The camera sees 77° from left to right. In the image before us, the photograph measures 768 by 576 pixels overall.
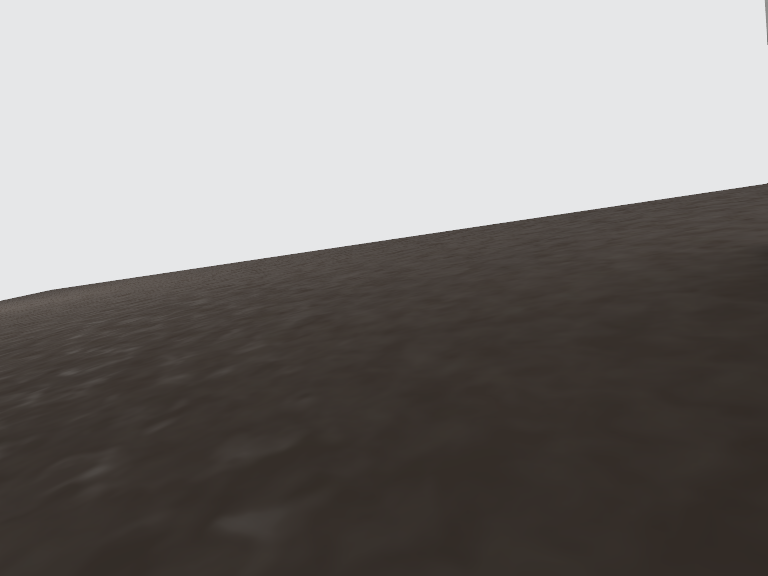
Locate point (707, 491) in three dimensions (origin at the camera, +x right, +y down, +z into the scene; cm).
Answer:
(14.0, 8.8, 21.0)

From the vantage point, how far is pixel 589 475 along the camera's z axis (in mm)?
237

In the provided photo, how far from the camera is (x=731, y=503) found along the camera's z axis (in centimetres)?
20.1

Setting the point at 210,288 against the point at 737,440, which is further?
the point at 210,288

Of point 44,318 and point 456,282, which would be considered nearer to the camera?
point 456,282

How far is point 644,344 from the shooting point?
15.45 inches

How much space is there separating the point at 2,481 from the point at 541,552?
1.284 feet

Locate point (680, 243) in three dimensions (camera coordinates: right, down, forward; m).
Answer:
(0.491, -0.074, 0.804)

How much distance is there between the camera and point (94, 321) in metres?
1.31

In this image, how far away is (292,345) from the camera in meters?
0.62

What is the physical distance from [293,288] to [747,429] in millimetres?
1035

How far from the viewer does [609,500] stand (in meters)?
0.22

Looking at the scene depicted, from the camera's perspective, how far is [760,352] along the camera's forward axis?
1.105 feet

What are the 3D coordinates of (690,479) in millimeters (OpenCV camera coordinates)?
(139, 87, 220)

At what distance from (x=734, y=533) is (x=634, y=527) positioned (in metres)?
0.03

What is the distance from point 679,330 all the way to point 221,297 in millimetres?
1125

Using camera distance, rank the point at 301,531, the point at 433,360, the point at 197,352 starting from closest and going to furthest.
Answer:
the point at 301,531, the point at 433,360, the point at 197,352

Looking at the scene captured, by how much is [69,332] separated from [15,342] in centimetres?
13.9

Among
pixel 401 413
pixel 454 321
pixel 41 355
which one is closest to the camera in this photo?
pixel 401 413

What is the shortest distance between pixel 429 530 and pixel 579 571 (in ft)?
0.21

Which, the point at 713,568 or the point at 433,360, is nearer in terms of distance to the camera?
the point at 713,568

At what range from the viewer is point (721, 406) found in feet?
0.91

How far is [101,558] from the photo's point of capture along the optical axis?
0.25 metres
